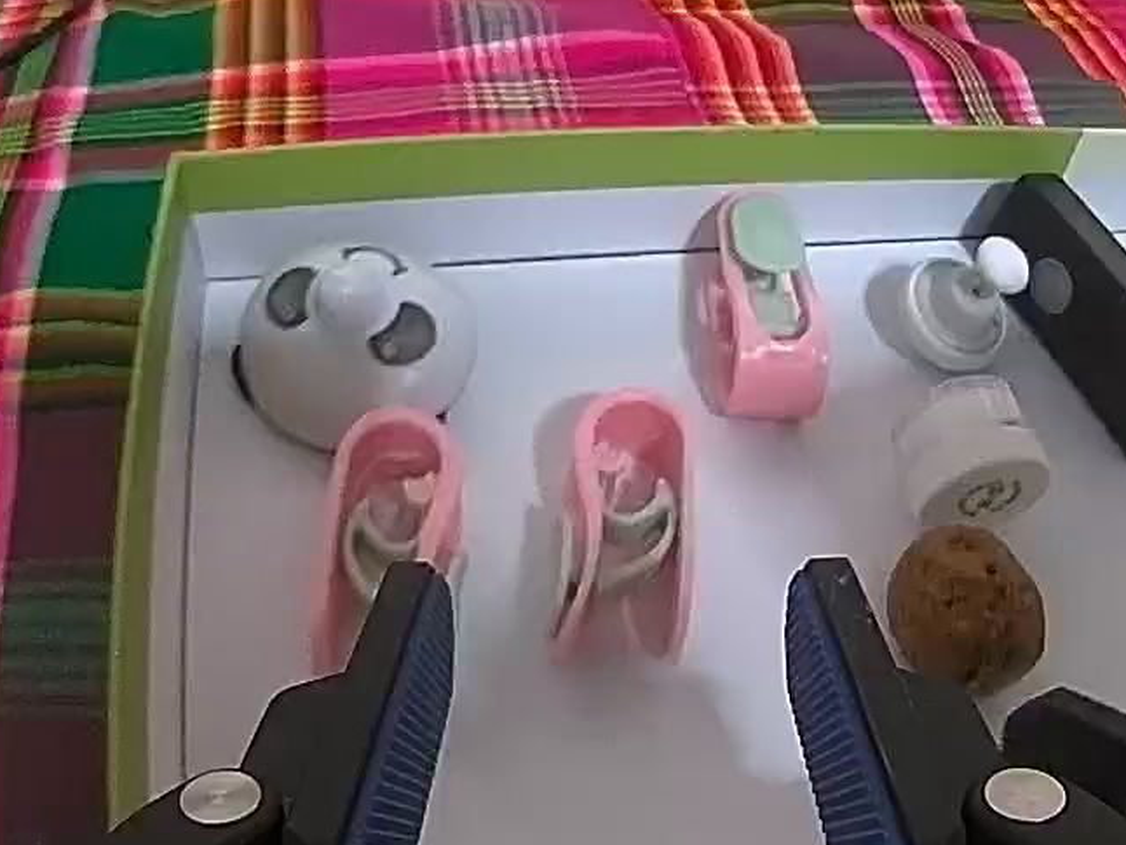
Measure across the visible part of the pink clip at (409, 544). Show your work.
True span ≈ 2.3 cm
Edges: (317, 536), (460, 549)
Span in pixels = √((460 - 317)² + (549 - 536)²) = 144 px
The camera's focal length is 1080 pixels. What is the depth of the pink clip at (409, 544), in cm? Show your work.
Depth = focal length × true span / span in pixels = 1080 × 2.3 / 144 = 17.2 cm
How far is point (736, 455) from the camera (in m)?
0.203
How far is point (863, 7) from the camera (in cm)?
32.6
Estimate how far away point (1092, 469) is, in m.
0.211
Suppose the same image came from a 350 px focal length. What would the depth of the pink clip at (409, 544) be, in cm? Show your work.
Depth = focal length × true span / span in pixels = 350 × 2.3 / 144 = 5.6 cm
